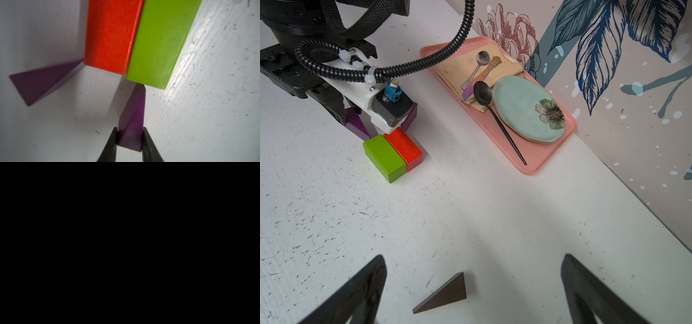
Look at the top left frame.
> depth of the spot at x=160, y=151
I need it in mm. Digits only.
128
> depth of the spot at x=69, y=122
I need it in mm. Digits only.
118
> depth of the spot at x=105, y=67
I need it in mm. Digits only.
61
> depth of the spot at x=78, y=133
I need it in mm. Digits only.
123
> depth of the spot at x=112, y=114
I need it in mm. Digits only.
111
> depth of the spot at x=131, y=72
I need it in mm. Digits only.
61
